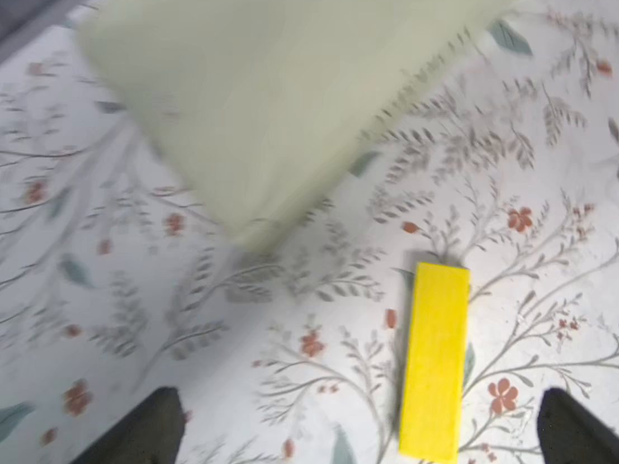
- Find the true width of the yellow block at (430, 421). I need it in metres. Tell me briefly.
- Just about 0.029 m.
- please estimate depth for the yellow block at (430, 421)
I need it in metres. Tell me briefly.
- It's 0.192 m away.
